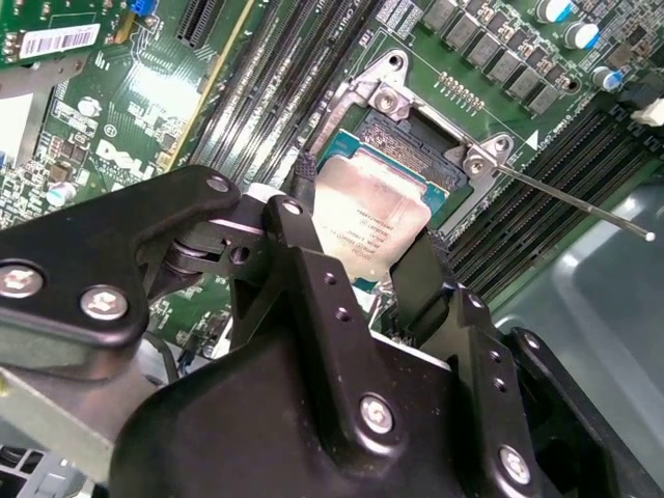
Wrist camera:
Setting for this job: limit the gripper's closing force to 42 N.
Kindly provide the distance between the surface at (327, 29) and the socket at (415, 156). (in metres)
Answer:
0.059
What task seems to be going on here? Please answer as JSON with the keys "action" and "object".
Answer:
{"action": "installing or removing", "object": "CPU"}
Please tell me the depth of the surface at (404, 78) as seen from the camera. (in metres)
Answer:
0.156
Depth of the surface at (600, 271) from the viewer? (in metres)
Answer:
0.178
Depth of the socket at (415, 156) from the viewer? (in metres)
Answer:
0.171
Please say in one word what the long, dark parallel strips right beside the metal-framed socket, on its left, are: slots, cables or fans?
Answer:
Slots
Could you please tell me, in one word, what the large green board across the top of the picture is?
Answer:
Motherboard
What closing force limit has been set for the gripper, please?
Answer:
42 N
